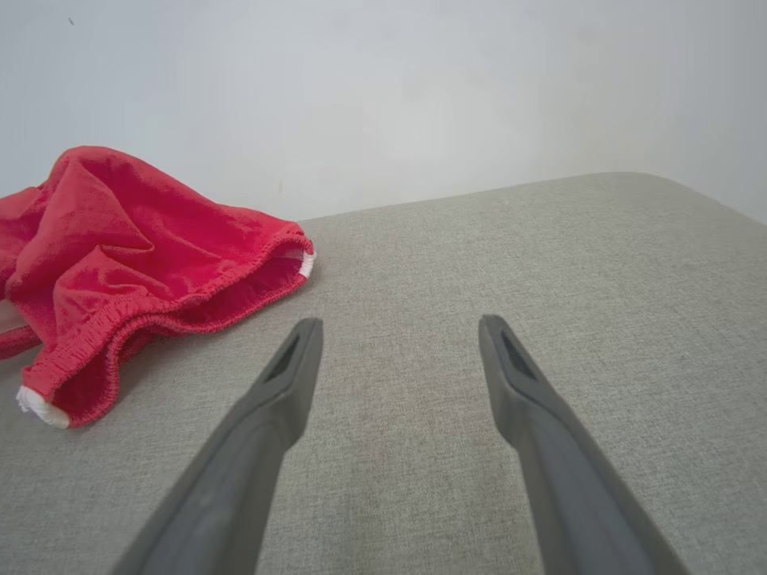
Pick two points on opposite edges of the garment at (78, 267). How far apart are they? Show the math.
True size ≈ 12.3 cm
Endpoints: (27, 188), (134, 353)
Apparent size = √((134 - 27)² + (353 - 188)²) = 197 px
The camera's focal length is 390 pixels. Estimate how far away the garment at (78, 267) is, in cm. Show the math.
Distance = focal length × true size / apparent size = 390 × 12.3 / 197 = 24.4 cm
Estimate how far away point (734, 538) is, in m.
0.139
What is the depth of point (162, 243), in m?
0.248
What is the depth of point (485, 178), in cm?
59.3
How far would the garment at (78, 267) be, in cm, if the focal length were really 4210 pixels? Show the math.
Distance = focal length × true size / apparent size = 4210 × 12.3 / 197 = 262.9 cm
